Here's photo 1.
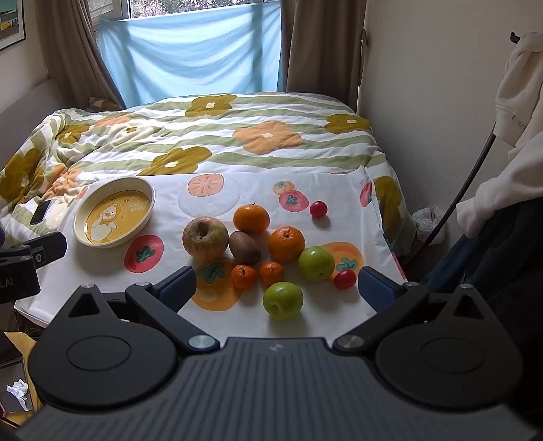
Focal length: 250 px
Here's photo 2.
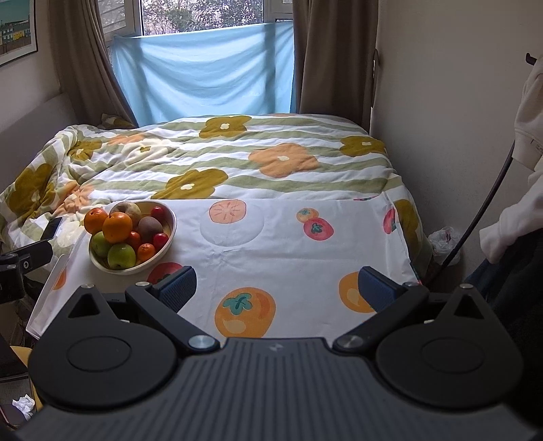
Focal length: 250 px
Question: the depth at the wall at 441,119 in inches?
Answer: 32.1

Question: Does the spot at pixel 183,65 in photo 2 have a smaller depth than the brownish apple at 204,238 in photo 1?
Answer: nope

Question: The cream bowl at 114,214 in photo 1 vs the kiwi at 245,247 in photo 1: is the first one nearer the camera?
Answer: nope

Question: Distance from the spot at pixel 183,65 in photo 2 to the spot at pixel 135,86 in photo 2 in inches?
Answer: 15.9

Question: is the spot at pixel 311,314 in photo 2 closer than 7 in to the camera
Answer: nope

